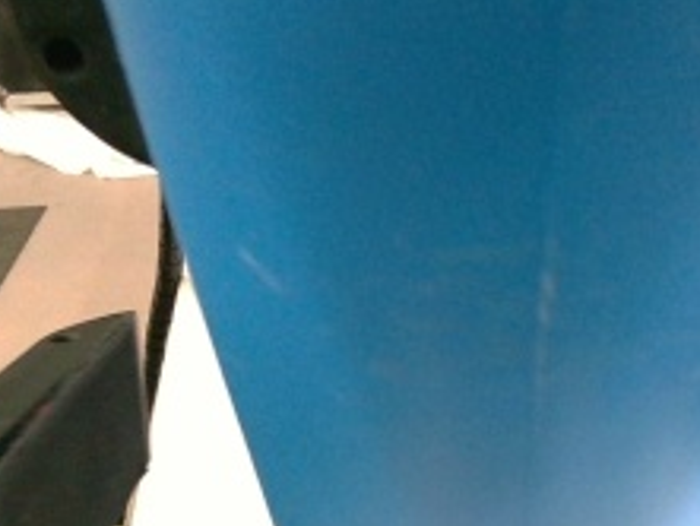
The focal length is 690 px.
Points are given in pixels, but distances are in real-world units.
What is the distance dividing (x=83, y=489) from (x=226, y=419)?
0.592 feet

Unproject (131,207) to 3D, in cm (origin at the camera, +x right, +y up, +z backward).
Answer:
(-50.8, 12.7, -162.8)

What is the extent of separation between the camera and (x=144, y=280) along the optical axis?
138.2 cm

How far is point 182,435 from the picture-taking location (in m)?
0.249

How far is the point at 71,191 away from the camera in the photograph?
1694 mm

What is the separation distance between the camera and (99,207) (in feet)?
5.363

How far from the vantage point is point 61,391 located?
73 millimetres

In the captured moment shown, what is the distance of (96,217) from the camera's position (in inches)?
63.04

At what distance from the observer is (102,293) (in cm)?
136.3

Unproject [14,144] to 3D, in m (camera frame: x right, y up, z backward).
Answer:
(-0.904, 0.318, -1.899)

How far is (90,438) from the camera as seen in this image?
0.078m

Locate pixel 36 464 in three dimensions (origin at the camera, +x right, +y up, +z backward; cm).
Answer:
(-3.1, -2.0, -6.7)

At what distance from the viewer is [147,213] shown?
1.598 meters
